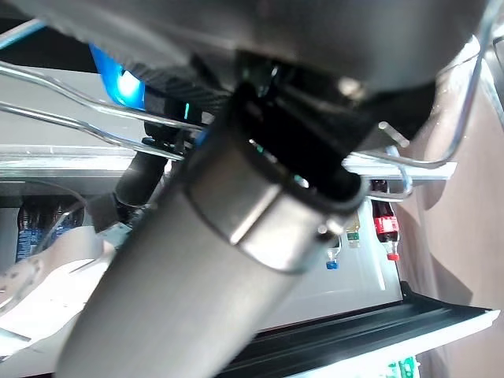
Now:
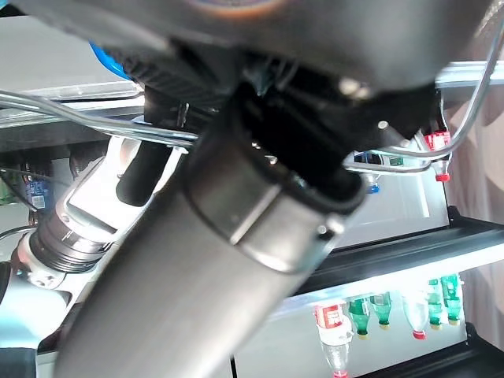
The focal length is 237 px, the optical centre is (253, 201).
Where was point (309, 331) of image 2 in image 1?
out of view
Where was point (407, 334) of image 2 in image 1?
out of view
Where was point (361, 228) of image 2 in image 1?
[322, 301]
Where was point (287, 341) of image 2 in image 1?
out of view
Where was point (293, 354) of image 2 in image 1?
out of view
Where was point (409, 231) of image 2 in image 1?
[368, 305]
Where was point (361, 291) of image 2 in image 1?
out of view
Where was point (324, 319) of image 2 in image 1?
out of view
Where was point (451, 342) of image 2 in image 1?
out of view
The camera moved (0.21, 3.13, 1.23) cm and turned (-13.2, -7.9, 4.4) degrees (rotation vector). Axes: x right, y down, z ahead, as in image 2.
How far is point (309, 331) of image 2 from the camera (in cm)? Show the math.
Same point in image 1: out of view, so can't triangulate
Estimated depth ~ 68.5 cm
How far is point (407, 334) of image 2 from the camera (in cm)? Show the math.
Same point in image 1: out of view, so can't triangulate
Estimated depth ~ 73.1 cm
